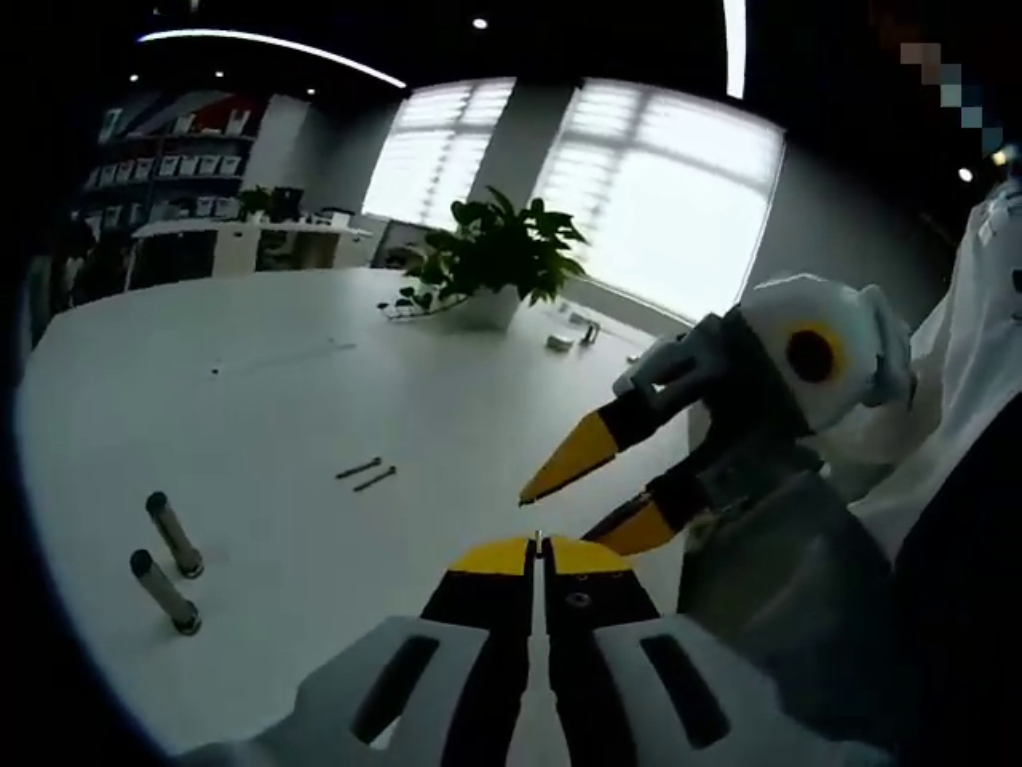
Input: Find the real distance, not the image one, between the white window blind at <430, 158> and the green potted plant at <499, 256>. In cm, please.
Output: 313.0 centimetres
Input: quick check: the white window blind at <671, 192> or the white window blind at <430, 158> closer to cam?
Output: The white window blind at <671, 192>
